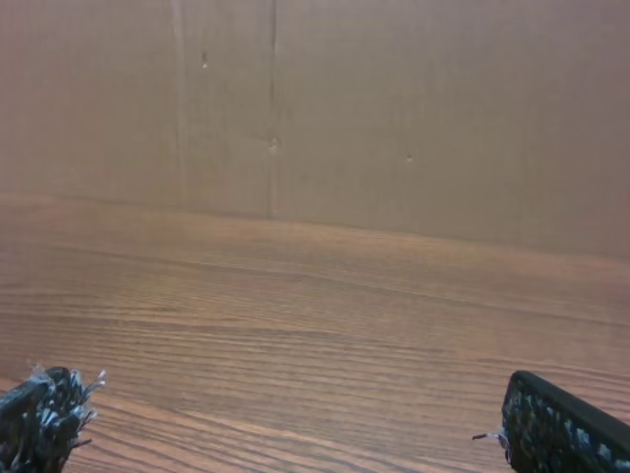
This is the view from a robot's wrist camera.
What's the z-distance of the spot at pixel 486,283 from the camera? Tell me briefly.
Answer:
Around 50.9 centimeters.
Please tell me the depth of the spot at pixel 62,385 as seen from the camera. Tell me briefly.
Answer:
Maybe 8.4 centimeters.
what is distance of the spot at pixel 441,289 to the camera
Tell me briefly.
Answer:
Roughly 49.2 centimeters from the viewpoint.
Depth of the spot at pixel 423,217 from the viewer? Answer in a sentence.
Answer:
The camera is 61.5 centimeters from the spot at pixel 423,217.
